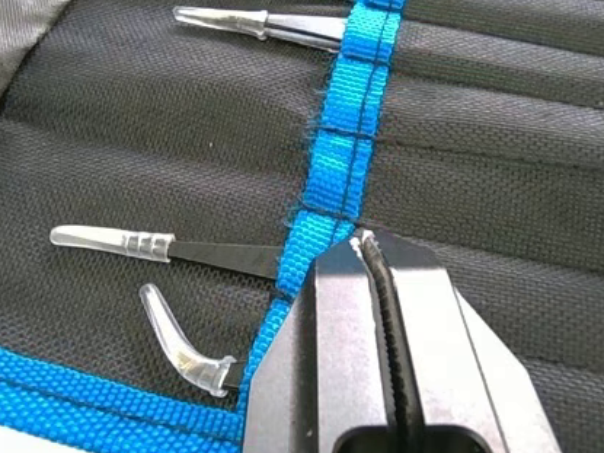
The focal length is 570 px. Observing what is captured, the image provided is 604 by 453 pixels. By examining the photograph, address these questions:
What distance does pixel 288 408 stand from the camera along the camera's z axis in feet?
0.200

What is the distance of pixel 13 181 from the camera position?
125mm

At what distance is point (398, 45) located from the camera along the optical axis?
13.8cm

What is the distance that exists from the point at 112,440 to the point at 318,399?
5.2 cm

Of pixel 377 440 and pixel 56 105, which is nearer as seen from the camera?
pixel 377 440

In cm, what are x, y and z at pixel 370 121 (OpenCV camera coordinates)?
(1.5, -2.3, 12.6)

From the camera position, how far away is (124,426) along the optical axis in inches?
3.82

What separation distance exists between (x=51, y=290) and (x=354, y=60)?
8.5 centimetres

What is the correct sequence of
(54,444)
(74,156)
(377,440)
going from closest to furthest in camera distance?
1. (377,440)
2. (54,444)
3. (74,156)

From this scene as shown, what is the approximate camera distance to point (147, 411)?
0.320ft

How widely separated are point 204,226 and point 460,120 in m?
0.061

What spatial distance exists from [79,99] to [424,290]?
0.098 meters

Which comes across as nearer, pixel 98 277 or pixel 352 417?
pixel 352 417

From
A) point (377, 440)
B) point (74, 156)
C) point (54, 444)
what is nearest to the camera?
point (377, 440)

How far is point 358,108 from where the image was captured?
0.128m

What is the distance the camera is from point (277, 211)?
118 mm

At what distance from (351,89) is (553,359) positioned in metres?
0.071

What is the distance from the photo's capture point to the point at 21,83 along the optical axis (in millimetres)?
137

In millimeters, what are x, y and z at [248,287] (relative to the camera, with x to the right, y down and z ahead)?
(-10, 12, 110)

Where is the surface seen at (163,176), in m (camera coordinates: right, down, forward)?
(-0.030, -0.011, 0.124)

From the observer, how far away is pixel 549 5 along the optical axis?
0.500 feet

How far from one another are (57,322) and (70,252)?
0.015 m
